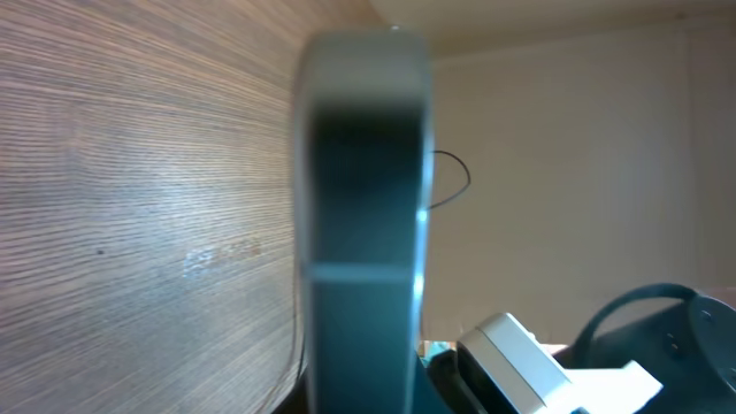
What depth does the camera see the spot at (45, 372) at, in inches? Leave out the unit.
6.5

What distance is the spot at (25, 137) from the camera at, in inches? Leave out the unit.
6.4

the depth at the spot at (101, 98), in inches? Leave out the unit.
7.7

how far away is the spot at (271, 306) from the spot at (182, 35)
(in inches) Leave out the unit.
9.0

